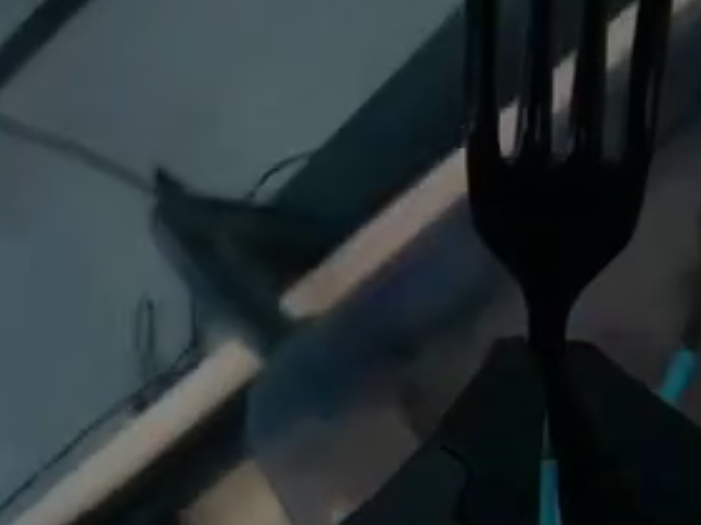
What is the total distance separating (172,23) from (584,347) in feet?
4.647

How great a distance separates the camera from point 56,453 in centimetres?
146.7

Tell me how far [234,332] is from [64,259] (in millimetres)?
1291

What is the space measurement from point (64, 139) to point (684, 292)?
1407mm

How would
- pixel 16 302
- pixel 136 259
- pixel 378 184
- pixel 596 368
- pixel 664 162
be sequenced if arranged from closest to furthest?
pixel 596 368 → pixel 664 162 → pixel 378 184 → pixel 136 259 → pixel 16 302

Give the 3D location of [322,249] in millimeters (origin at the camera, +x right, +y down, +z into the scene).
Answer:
(-10, -5, 350)

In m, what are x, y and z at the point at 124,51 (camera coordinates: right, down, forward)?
(-0.377, -0.361, 1.459)

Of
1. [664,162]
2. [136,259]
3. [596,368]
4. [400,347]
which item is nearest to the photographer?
[596,368]

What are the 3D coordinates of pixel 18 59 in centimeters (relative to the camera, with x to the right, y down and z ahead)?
(-58.5, -36.7, 156.3)

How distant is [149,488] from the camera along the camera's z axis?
32.8 centimetres

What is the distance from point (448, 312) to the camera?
283 millimetres

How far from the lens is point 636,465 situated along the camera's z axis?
0.223ft

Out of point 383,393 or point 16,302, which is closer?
point 383,393

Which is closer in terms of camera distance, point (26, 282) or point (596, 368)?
point (596, 368)

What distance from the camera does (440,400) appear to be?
11.33 inches

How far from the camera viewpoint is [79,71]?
4.916ft

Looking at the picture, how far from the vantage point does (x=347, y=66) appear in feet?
4.149

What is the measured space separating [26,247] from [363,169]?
3.327 feet

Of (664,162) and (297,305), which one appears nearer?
(664,162)

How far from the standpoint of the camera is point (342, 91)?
4.150 feet

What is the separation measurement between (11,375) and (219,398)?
4.384 ft

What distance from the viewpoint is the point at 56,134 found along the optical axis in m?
1.511

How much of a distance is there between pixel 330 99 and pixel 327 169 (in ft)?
1.931
